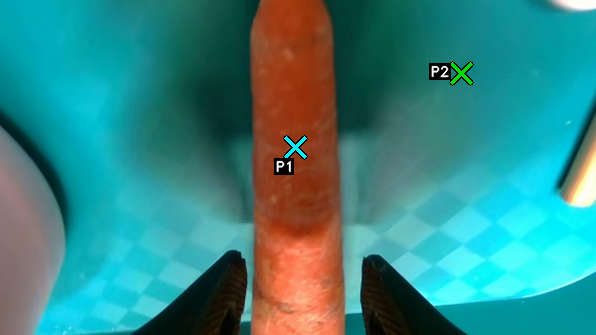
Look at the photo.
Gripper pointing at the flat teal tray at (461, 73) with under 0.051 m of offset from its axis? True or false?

False

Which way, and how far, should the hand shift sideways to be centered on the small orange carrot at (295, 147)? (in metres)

For the small orange carrot at (295, 147): 0.001 m to the left.

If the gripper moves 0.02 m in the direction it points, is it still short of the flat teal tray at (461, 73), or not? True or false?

False

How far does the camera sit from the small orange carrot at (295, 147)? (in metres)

About 0.073 m.

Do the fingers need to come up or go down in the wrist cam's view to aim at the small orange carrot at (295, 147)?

Needs to go up.

